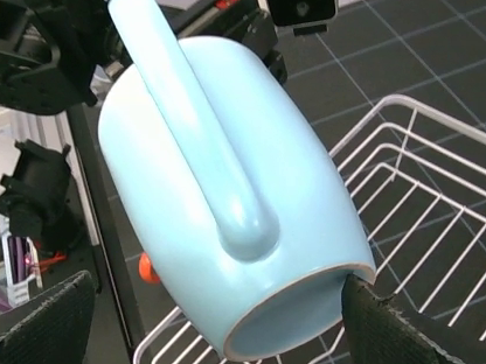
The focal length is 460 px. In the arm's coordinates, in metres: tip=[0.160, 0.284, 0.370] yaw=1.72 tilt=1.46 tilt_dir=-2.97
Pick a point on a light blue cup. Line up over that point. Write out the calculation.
Light blue cup: pixel (240, 208)
Going straight down, the gripper lands at: (216, 286)
Error right in the image ≈ 0.011 m
Error up in the image ≈ 0.005 m
Image right, in the arm's axes = (cos(yaw), sin(yaw)) = (cos(1.72), sin(1.72)) = (-0.149, 0.989)
Image up, in the arm's axes = (-sin(yaw), cos(yaw)) = (-0.989, -0.149)
Move = error right × image right + error up × image up = 0.011 × (-0.149, 0.989) + 0.005 × (-0.989, -0.149) = (-0.007, 0.010) m
Goal = tip + move = (0.160, 0.284) + (-0.007, 0.010) = (0.153, 0.294) m
Length of the move = √((-0.007)² + 0.010²) = 0.012 m
Lined up before the move (within 0.02 m)? 0.012 < 0.02, so yes
